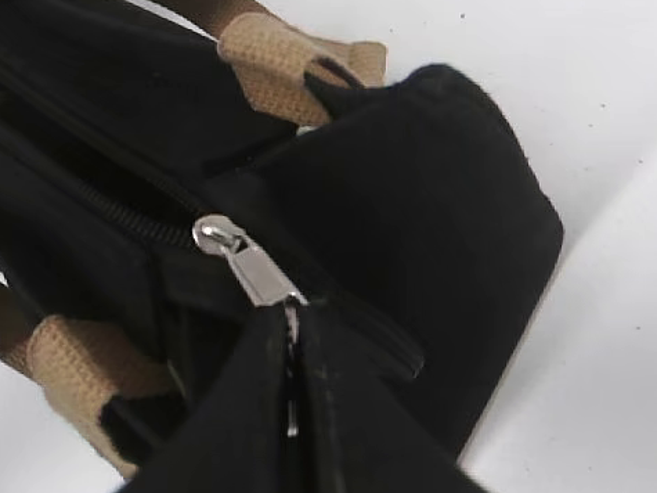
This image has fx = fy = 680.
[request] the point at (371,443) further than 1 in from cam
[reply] yep
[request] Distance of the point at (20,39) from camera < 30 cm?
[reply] yep
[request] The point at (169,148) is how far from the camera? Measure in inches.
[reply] 6.3
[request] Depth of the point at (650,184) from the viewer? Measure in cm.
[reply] 28.5
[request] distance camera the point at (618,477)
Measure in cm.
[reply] 27.2
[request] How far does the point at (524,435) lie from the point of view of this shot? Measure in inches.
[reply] 11.2
